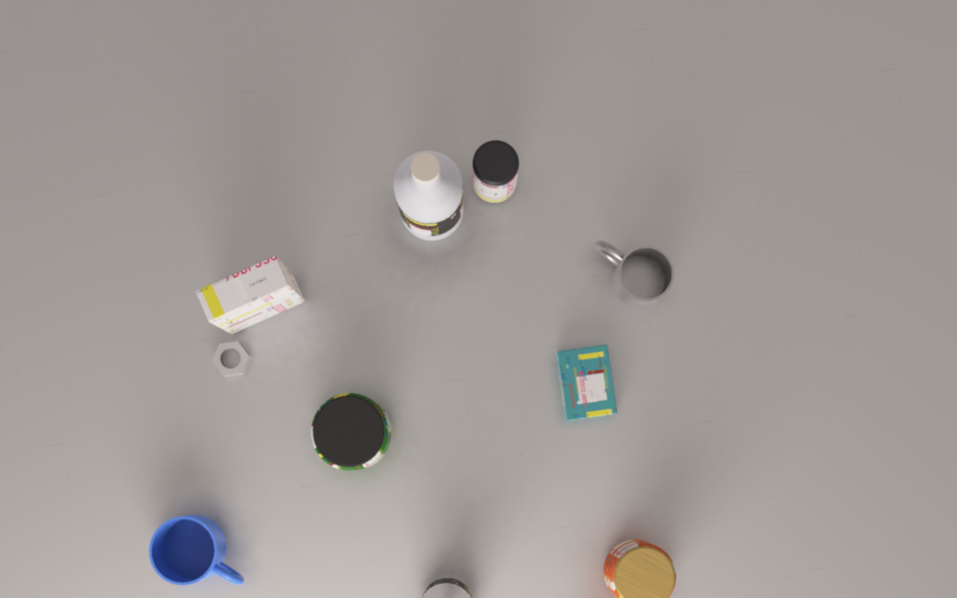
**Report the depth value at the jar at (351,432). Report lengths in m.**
1.99 m from the camera.

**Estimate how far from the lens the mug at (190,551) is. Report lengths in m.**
The mug at (190,551) sits about 2.08 m away.

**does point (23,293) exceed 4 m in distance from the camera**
No.

